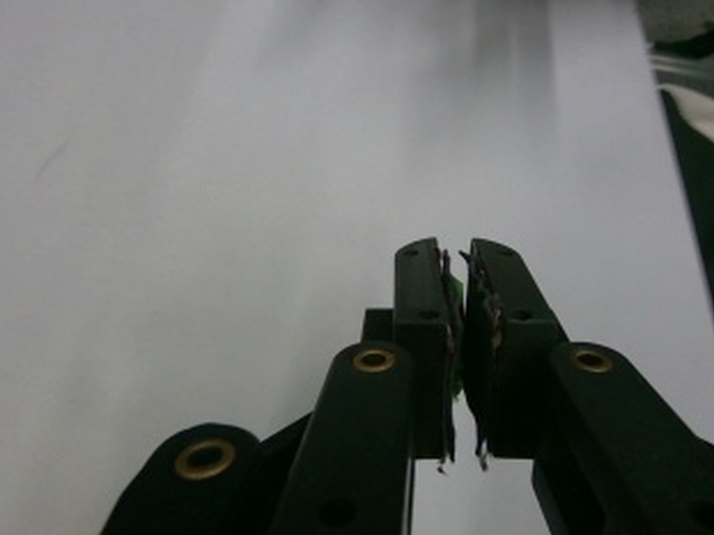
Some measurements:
<question>How far is the surface at column 393, row 53 from me, looking through this camera?</question>
<answer>about 23.6 cm</answer>
<question>Would the surface at column 577, row 148 be more than 40 cm from the camera in this shot?</question>
<answer>no</answer>
<question>Say how far the surface at column 184, row 86 is from the surface at column 393, row 53.</question>
<answer>about 9.5 cm</answer>
<question>Say how far the surface at column 242, row 134 is from the surface at column 357, row 311.</question>
<answer>about 9.2 cm</answer>
<question>What distance is the surface at column 565, row 258 from the camera at?</question>
<answer>about 18.4 cm</answer>
<question>I'm trying to figure out if the surface at column 184, row 86 or the surface at column 357, row 311 is closer to the camera. Which?</question>
<answer>the surface at column 357, row 311</answer>
